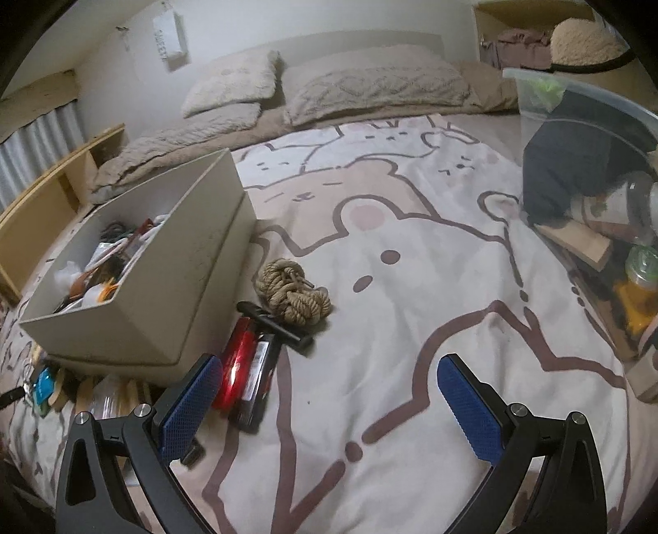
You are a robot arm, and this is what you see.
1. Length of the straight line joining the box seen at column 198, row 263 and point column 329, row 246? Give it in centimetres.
14.2cm
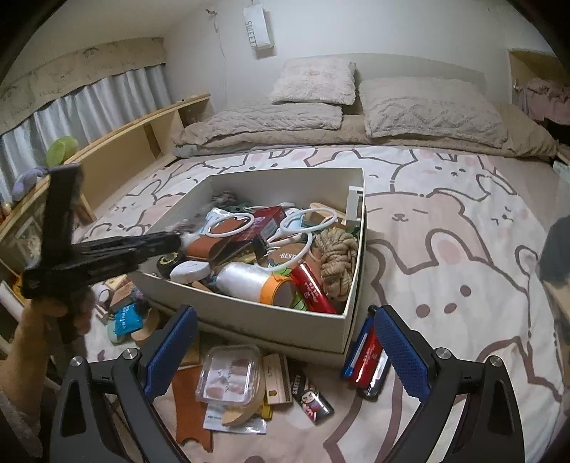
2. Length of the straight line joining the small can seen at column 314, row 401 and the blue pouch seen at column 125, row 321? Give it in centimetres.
31.4cm
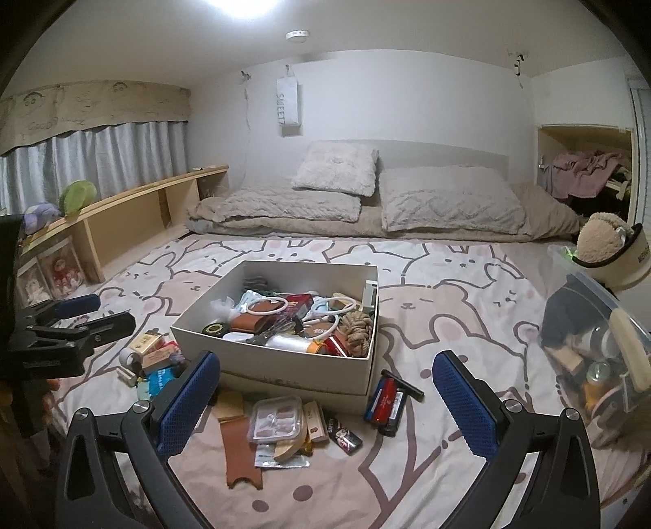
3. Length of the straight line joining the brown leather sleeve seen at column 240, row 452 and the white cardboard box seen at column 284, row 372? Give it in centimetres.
12.9cm
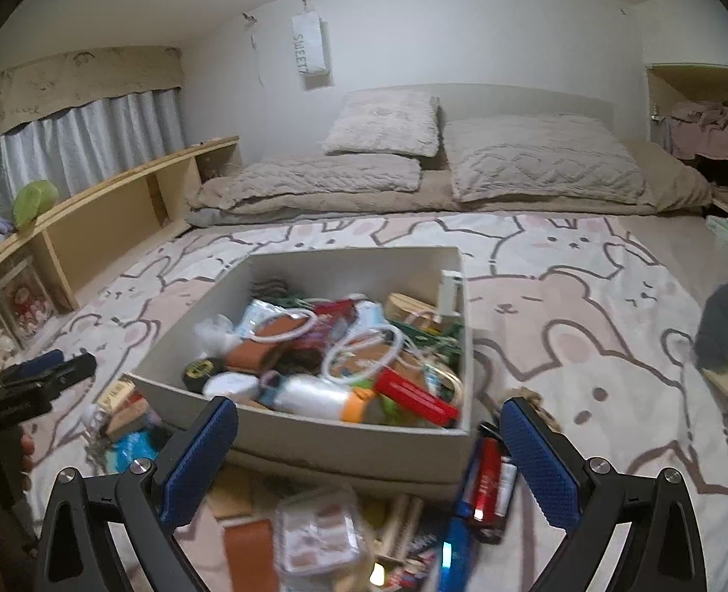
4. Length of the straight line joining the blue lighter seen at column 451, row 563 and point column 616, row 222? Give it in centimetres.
84.2cm
